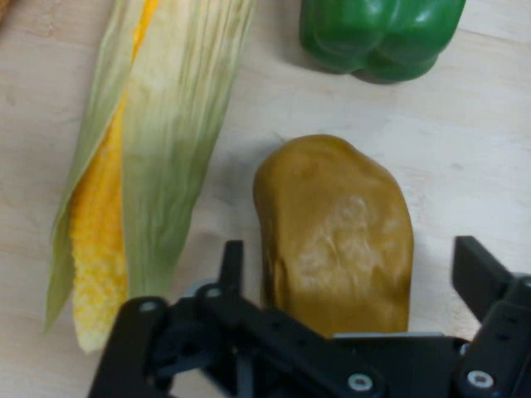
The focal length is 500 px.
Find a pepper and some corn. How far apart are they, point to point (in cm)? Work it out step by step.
Pepper: pixel (390, 39), depth ≈ 20.0 cm
Corn: pixel (170, 53), depth ≈ 17.6 cm
Difference across the image ≈ 8.3 cm
Depth difference = 20.0 - 17.6 = 2.4 cm
Straight-line distance = √(difference across the image² + depth difference²) = √(8.3² + 2.4²) = 8.6 cm
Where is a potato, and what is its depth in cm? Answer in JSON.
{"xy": [333, 209], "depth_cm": 18.4}
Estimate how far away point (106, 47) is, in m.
0.181
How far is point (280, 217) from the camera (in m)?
0.184
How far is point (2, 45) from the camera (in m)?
0.228
